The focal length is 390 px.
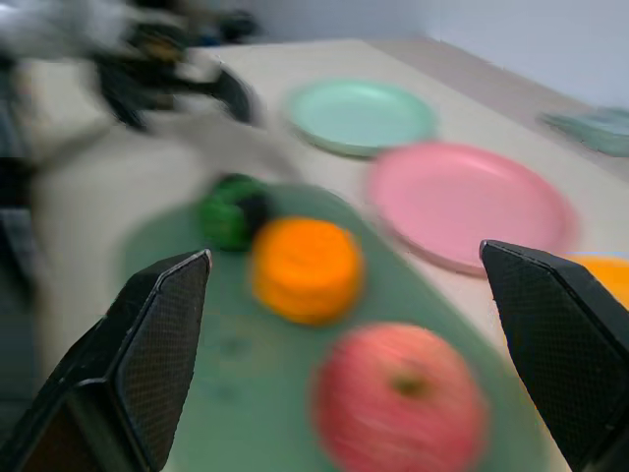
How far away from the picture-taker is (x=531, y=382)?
7.9 cm

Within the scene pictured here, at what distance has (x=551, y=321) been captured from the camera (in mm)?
72

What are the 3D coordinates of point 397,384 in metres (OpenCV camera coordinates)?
(0.039, 0.067, 0.172)

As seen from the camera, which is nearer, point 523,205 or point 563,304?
point 563,304

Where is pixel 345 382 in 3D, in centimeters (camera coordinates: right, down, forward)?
(1.6, 6.6, 17.4)

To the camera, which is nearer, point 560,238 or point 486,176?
point 560,238

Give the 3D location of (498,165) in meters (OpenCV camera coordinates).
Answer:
(0.210, -0.076, 0.427)

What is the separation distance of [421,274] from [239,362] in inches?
6.27

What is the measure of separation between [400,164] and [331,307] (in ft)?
0.767

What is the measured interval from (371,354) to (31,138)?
0.429 m

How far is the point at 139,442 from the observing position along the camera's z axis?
6.1 cm

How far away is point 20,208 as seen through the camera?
0.333m

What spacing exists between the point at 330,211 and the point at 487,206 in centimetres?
16.1

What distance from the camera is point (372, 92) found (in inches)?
21.99

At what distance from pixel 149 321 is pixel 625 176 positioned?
0.577 metres

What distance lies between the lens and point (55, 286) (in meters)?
0.279

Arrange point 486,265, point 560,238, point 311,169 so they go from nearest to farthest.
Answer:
point 486,265
point 560,238
point 311,169

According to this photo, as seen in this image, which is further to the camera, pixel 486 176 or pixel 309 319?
pixel 486 176

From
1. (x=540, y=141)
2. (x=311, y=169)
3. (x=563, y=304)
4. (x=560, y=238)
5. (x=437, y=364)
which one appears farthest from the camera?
(x=540, y=141)

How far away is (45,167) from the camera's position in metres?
0.378

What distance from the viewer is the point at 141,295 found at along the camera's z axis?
0.070 metres

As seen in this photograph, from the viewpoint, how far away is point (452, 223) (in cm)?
36.3

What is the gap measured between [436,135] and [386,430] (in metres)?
0.427
